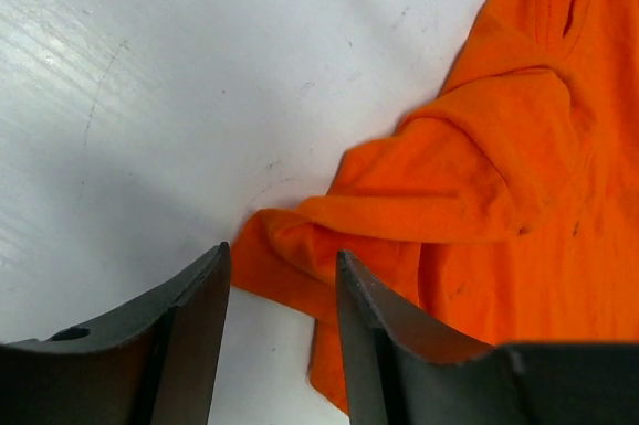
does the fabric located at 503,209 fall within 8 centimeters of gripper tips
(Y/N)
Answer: N.
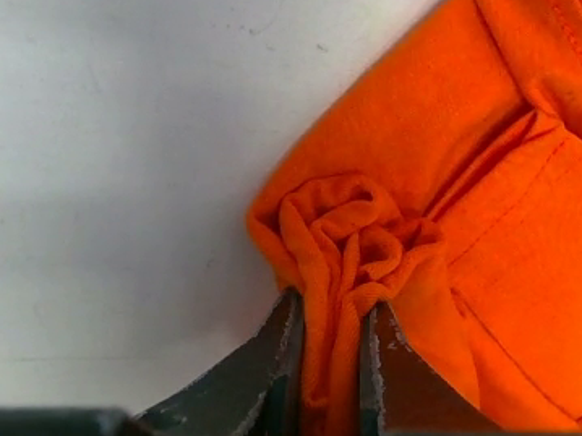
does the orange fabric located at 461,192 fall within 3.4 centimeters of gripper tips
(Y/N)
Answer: N.
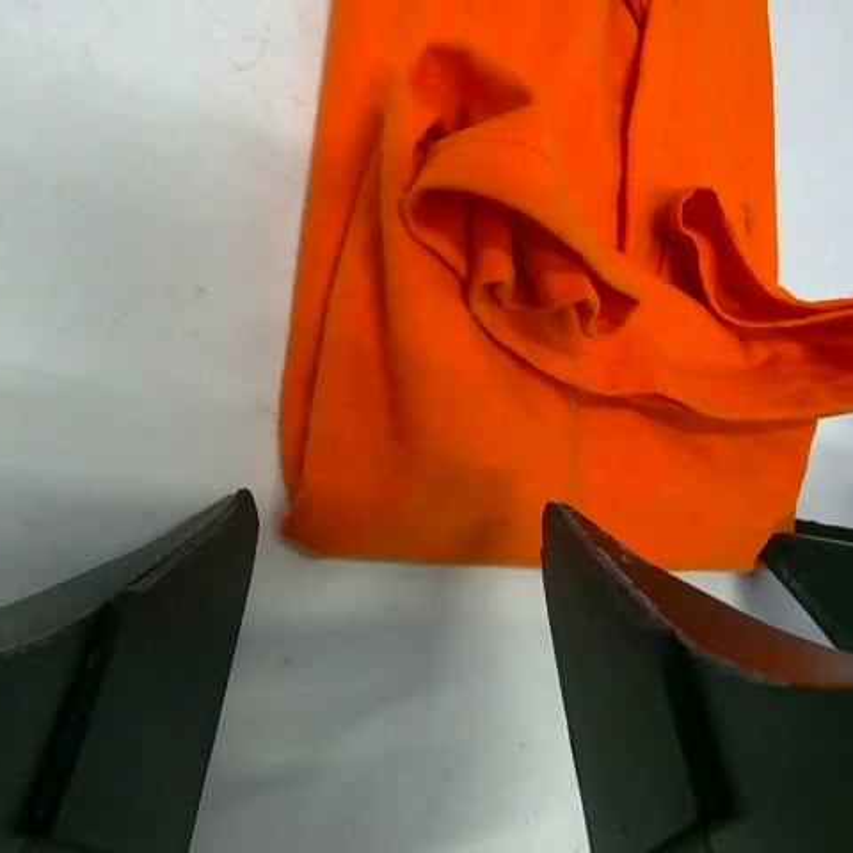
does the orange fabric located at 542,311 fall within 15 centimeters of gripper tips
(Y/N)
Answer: Y.
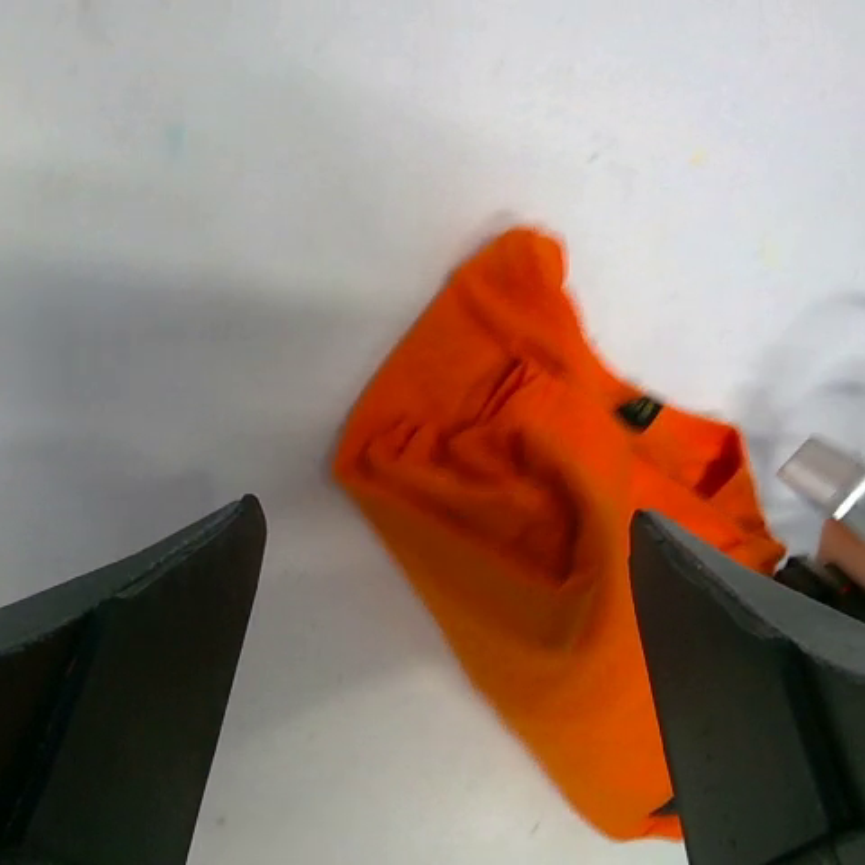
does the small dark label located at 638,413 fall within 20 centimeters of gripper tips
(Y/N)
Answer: Y.
